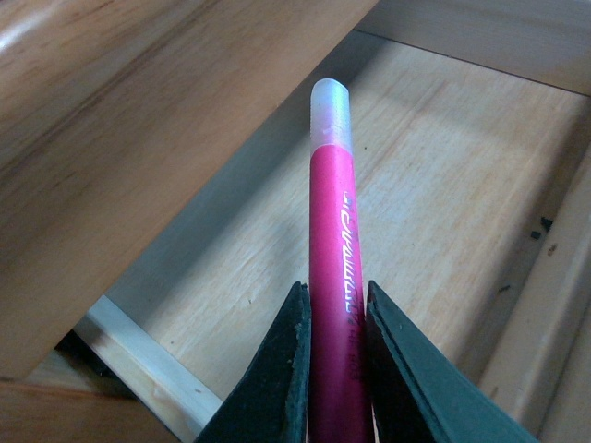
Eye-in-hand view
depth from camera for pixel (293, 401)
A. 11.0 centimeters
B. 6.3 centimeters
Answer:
B.
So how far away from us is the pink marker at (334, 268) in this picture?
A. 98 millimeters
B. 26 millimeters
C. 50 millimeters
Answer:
A.
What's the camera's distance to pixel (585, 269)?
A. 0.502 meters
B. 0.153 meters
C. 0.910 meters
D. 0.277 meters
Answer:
B.
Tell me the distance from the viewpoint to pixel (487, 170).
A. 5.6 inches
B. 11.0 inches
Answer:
B.
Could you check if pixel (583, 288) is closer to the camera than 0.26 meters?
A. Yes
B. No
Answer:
A.
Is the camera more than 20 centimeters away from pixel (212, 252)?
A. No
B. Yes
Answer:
B.
